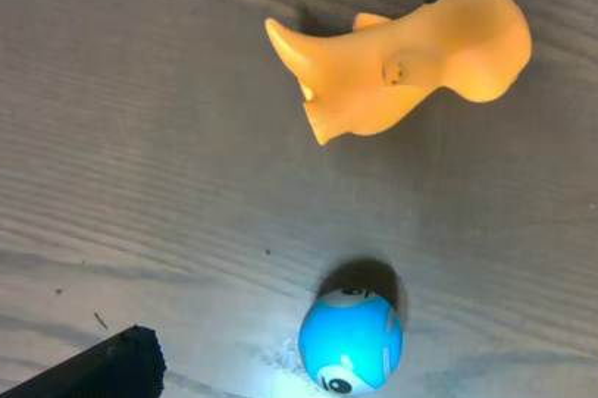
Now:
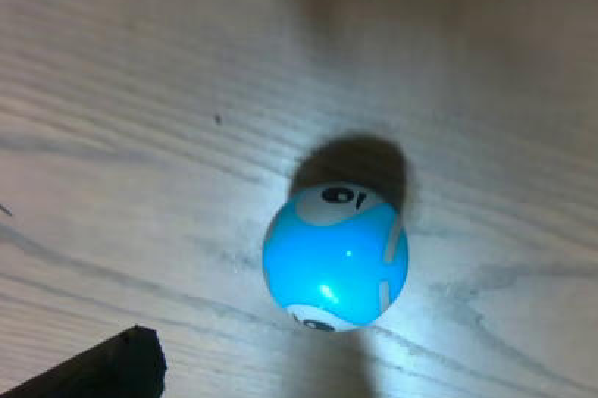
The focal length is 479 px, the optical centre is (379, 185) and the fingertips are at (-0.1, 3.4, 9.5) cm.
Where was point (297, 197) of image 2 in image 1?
[323, 297]
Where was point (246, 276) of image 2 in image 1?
[278, 374]
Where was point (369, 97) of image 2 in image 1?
[370, 233]
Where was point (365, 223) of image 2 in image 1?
[371, 307]
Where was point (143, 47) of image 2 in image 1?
[224, 206]
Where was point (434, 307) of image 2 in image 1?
[424, 396]
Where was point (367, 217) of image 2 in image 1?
[373, 303]
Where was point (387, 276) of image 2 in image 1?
[388, 344]
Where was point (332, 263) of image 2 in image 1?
[350, 333]
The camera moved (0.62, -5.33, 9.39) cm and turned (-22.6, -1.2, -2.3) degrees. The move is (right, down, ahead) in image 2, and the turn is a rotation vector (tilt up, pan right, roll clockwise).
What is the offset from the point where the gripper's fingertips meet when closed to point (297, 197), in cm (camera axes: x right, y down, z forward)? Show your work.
In image 1: (323, 297)
Lens distortion: small
Without the rotation = (323, 297) rotated by (22.6, 1.2, 2.3) degrees = (333, 103)
Shift in y = 103 - 197 = -94 px
Pixels from centre = 103 - 185 = -82 px
Depth = (focal length * move down - pixels from centre * move ahead) / shift = (479 * (-5.33) - (-82) * 9.39) / (-94) = (-2553.07 - (-769.98)) / (-94) = -1783.09 / (-94) = 19.0 cm
Right of the camera = (x - centre x) * depth / focal length = (297 - 379) * 19.0 / 479 = -3.3 cm
Down from the camera = (y - centre y) * depth / focal length = (197 - 185) * 19.0 / 479 = 0.5 cm
From the fingertips = (right, down, depth) - fingertips = (-3.3, 0.5, 19.0) - (-0.1, 3.4, 9.5) = (-3.2, -2.9, 9.5) cm
Between the fingers? no
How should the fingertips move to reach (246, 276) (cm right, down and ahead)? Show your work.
In image 1: (278, 374)
Lens distortion: small
Without the rotation = (278, 374) rotated by (22.6, 1.2, 2.3) degrees = (292, 172)
Shift in y = 172 - 276 = -104 px
Pixels from centre = 172 - 185 = -13 px
Depth = (focal length * move down - pixels from centre * move ahead) / shift = (479 * (-5.33) - (-13) * 9.39) / (-104) = (-2553.07 - (-122.07)) / (-104) = -2431 / (-104) = 23.4 cm
Right of the camera = (x - centre x) * depth / focal length = (246 - 379) * 23.4 / 479 = -6.5 cm
Down from the camera = (y - centre y) * depth / focal length = (276 - 185) * 23.4 / 479 = 4.4 cm
From the fingertips = (right, down, depth) - fingertips = (-6.5, 4.4, 23.4) - (-0.1, 3.4, 9.5) = (-6.4, 1.0, 13.9) cm
Between the fingers? no
